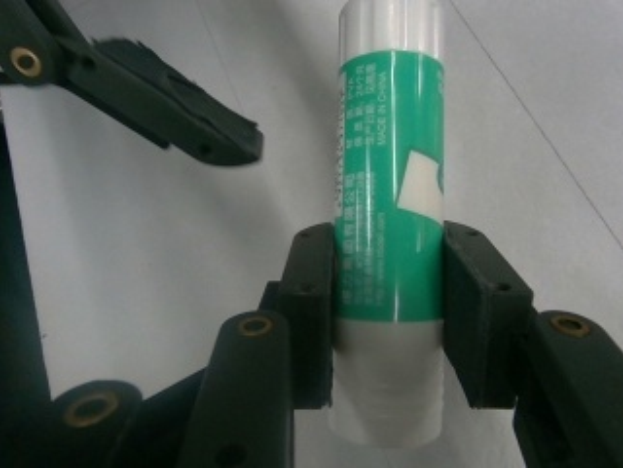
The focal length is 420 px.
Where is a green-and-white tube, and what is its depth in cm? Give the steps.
Location: (386, 408)
Edge pixels: (335, 222), (440, 223)
Size in pixels = sqrt((440 - 335)^2 + (223 - 222)^2) = 105 px
Actual size: about 1.9 cm
Depth = focal length * actual size / size in pixels = 420 * 1.9 / 105 = 7.6 cm
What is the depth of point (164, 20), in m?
0.192
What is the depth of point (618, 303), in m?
0.124
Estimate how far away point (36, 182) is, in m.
0.186
